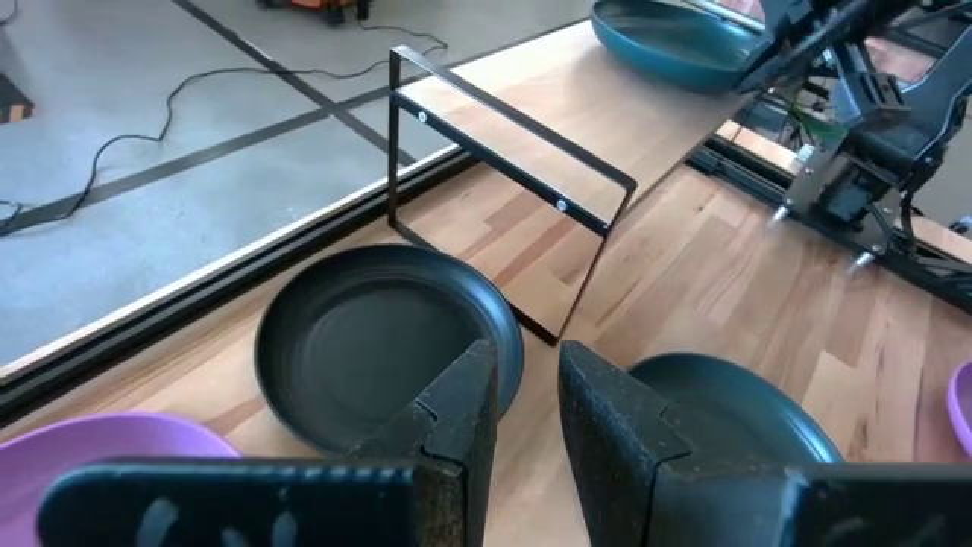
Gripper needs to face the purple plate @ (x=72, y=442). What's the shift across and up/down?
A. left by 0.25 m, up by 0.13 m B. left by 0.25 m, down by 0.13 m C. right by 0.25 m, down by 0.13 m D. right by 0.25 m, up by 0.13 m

B

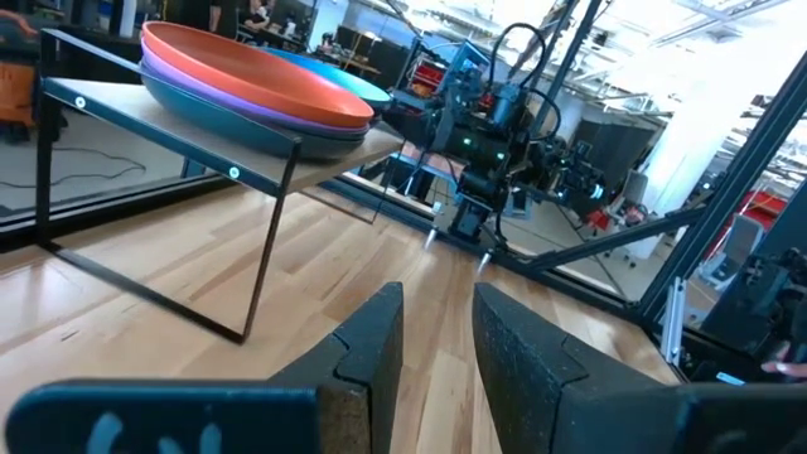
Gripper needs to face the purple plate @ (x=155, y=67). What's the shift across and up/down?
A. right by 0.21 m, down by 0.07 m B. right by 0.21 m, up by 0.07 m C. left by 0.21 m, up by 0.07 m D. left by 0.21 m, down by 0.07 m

C

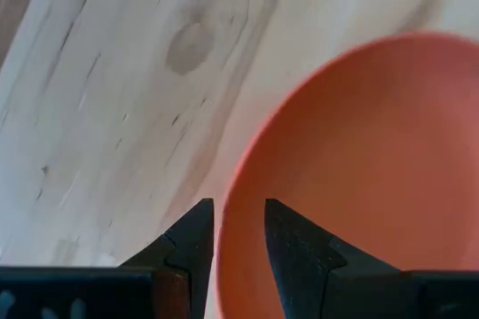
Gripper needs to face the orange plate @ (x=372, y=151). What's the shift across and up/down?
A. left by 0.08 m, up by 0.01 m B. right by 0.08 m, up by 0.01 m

B

